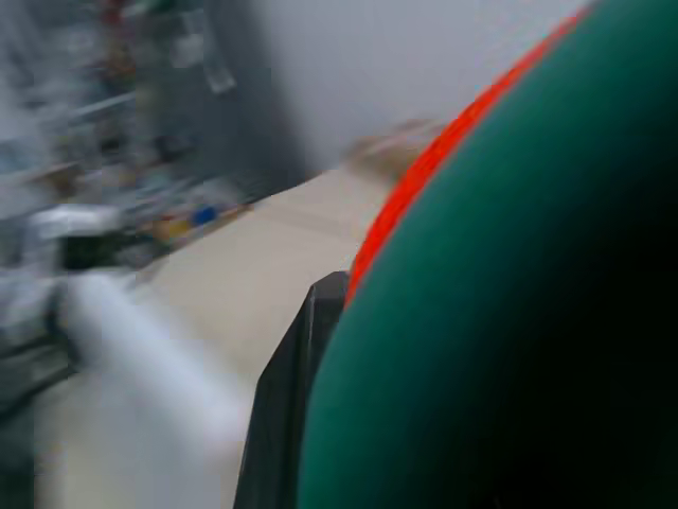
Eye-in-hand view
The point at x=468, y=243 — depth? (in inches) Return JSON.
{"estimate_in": 1.8}
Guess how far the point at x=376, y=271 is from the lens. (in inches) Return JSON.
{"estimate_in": 2.0}
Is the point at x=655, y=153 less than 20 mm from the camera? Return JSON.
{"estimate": false}
